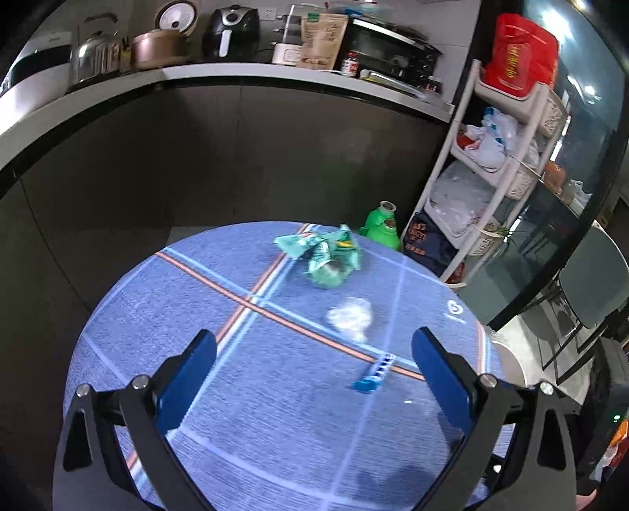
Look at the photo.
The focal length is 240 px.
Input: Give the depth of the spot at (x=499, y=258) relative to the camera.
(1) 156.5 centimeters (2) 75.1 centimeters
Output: 1
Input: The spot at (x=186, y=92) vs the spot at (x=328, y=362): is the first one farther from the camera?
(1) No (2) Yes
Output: 2
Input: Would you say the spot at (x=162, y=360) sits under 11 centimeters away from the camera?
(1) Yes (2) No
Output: 2
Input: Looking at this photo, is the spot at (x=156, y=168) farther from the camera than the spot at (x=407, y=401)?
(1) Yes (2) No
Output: 1
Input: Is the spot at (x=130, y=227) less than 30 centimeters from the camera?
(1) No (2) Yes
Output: 1
